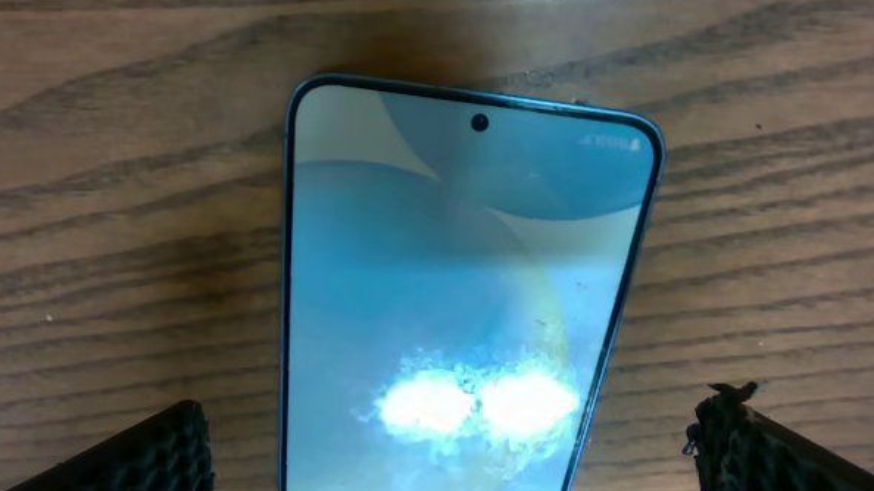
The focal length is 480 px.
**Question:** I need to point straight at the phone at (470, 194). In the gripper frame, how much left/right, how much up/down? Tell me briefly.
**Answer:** Move 0.007m to the right and 0.041m up.

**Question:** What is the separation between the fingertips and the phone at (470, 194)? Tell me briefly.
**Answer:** Measured from the fingertips, the phone is 0.048m away.

